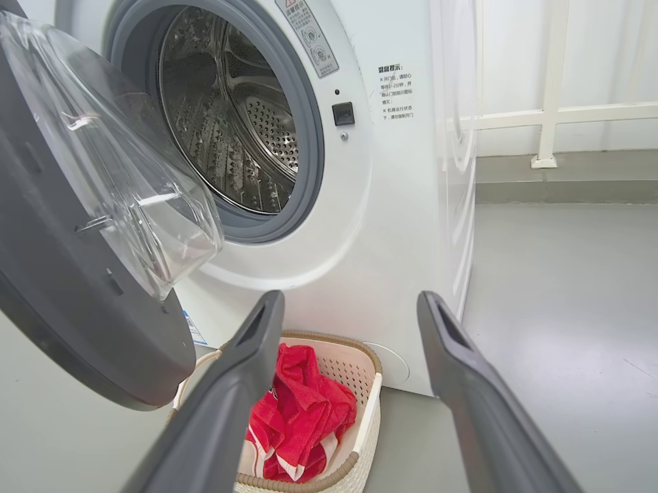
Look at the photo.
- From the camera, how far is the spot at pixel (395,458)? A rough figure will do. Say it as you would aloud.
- fifty-one centimetres
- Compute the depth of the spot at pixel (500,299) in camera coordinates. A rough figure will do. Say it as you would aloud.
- seventy-seven centimetres
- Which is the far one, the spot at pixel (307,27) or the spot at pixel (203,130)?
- the spot at pixel (203,130)
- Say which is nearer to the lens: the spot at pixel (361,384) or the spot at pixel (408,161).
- the spot at pixel (408,161)
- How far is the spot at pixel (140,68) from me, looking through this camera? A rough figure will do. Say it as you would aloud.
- fifty-two centimetres
